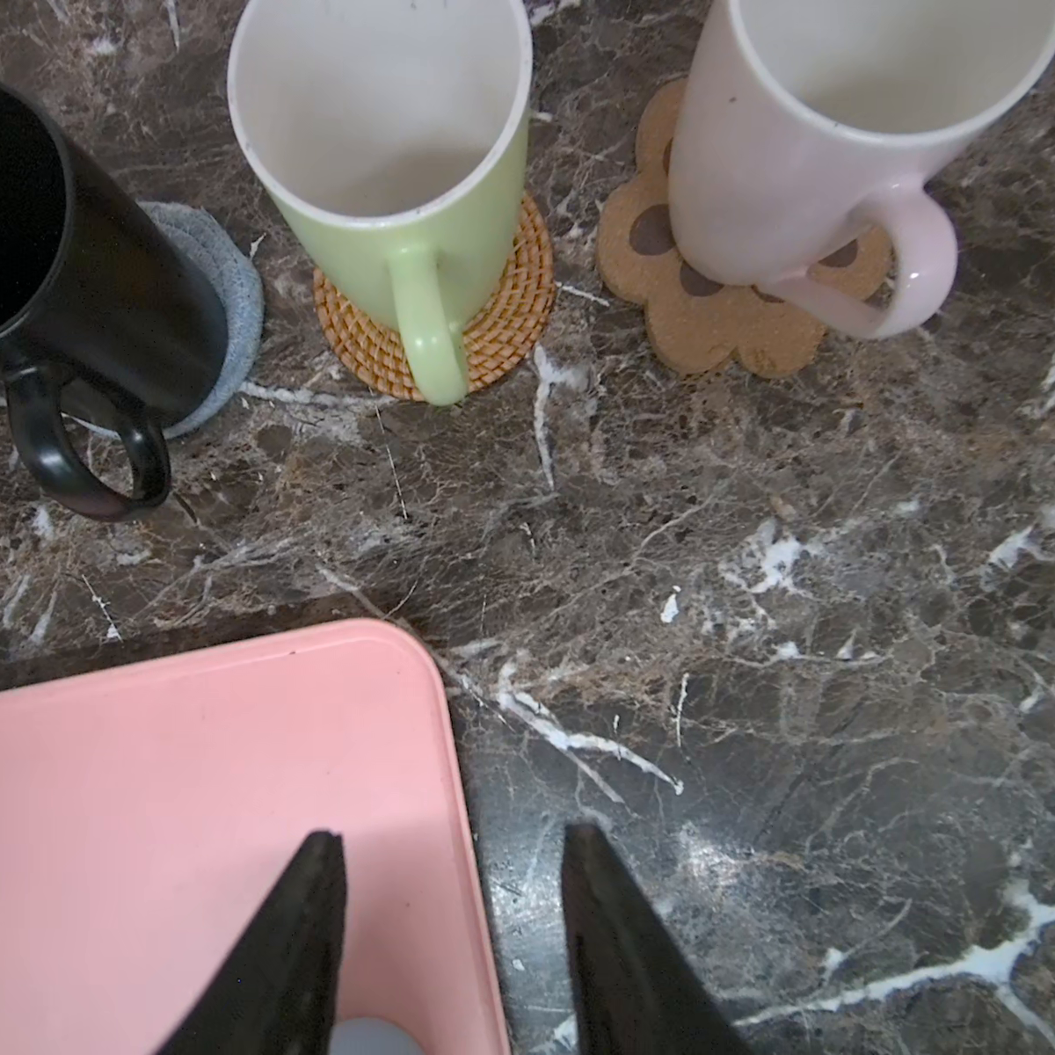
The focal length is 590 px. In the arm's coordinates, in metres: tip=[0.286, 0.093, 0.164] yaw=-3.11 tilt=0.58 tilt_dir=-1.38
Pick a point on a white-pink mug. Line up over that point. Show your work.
White-pink mug: pixel (797, 137)
Spot straight below the gripper: (493, 696)
Gap right in the picture ≈ 0.081 m
Gap up in the picture ≈ 0.149 m
Picture right, in the arm's axes = (cos(yaw), sin(yaw)) = (cos(-3.11), sin(-3.11)) = (-1.000, -0.032)
Picture up, in the arm's axes = (-sin(yaw), cos(yaw)) = (0.032, -1.000)
Move = gap right × picture right + gap up × picture up = 0.081 × (-1.000, -0.032) + 0.149 × (0.032, -1.000) = (-0.076, -0.152) m
Goal = tip + move = (0.286, 0.093) + (-0.076, -0.152) = (0.210, -0.059) m
Length of the move = √((-0.076)² + (-0.152)²) = 0.170 m
Lined up to begin with (within 0.02 m)? 0.170 ≥ 0.02, so no
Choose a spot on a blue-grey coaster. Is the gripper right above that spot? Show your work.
Blue-grey coaster: pixel (233, 291)
Spot straight below the gripper: (493, 696)
Gap right in the picture ≈ -0.117 m
Gap up in the picture ≈ 0.164 m
Picture right, in the arm's axes = (cos(yaw), sin(yaw)) = (cos(-3.11), sin(-3.11)) = (-1.000, -0.032)
Picture up, in the arm's axes = (-sin(yaw), cos(yaw)) = (0.032, -1.000)
Move = gap right × picture right + gap up × picture up = -0.117 × (-1.000, -0.032) + 0.164 × (0.032, -1.000) = (0.122, -0.160) m
Goal = tip + move = (0.286, 0.093) + (0.122, -0.160) = (0.408, -0.067) m
Length of the move = √(0.122² + (-0.160)²) = 0.201 m
Lined up (within 0.02 m)? 0.201 ≥ 0.02, so no
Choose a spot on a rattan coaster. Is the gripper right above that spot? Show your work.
Rattan coaster: pixel (517, 301)
Spot straight below the gripper: (493, 696)
Gap right in the picture ≈ 0.010 m
Gap up in the picture ≈ 0.157 m
Picture right, in the arm's axes = (cos(yaw), sin(yaw)) = (cos(-3.11), sin(-3.11)) = (-1.000, -0.032)
Picture up, in the arm's axes = (-sin(yaw), cos(yaw)) = (0.032, -1.000)
Move = gap right × picture right + gap up × picture up = 0.010 × (-1.000, -0.032) + 0.157 × (0.032, -1.000) = (-0.005, -0.157) m
Goal = tip + move = (0.286, 0.093) + (-0.005, -0.157) = (0.281, -0.064) m
Length of the move = √((-0.005)² + (-0.157)²) = 0.157 m
Lined up (within 0.02 m)? 0.157 ≥ 0.02, so no
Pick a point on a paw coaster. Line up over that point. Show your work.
Paw coaster: pixel (708, 319)
Spot straight below the gripper: (493, 696)
Gap right in the picture ≈ 0.090 m
Gap up in the picture ≈ 0.146 m
Picture right, in the arm's axes = (cos(yaw), sin(yaw)) = (cos(-3.11), sin(-3.11)) = (-1.000, -0.032)
Picture up, in the arm's axes = (-sin(yaw), cos(yaw)) = (0.032, -1.000)
Move = gap right × picture right + gap up × picture up = 0.090 × (-1.000, -0.032) + 0.146 × (0.032, -1.000) = (-0.085, -0.149) m
Goal = tip + move = (0.286, 0.093) + (-0.085, -0.149) = (0.201, -0.056) m
Length of the move = √((-0.085)² + (-0.149)²) = 0.172 m
Lined up to begin with (within 0.02 m)? 0.172 ≥ 0.02, so no
